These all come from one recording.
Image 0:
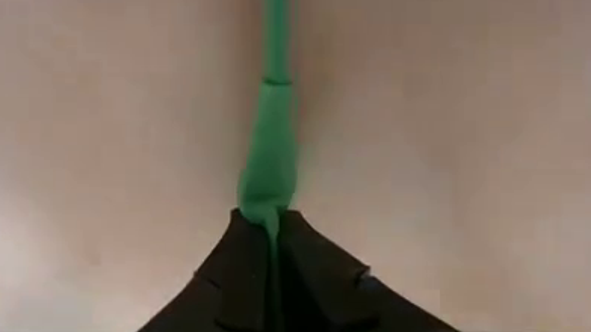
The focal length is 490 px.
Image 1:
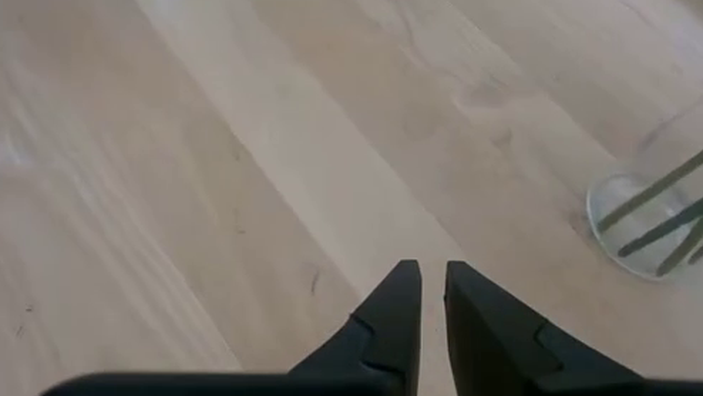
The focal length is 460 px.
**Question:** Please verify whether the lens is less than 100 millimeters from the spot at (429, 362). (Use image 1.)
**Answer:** No.

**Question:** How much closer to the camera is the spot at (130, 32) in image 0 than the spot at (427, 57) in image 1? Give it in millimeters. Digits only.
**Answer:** 162

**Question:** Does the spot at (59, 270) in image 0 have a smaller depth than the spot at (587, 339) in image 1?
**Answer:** Yes.

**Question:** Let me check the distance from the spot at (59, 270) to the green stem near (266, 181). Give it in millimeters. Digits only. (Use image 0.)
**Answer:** 60

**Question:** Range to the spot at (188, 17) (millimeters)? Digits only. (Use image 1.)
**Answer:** 235

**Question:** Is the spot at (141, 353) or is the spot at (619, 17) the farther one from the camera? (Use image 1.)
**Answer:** spot at (619, 17)

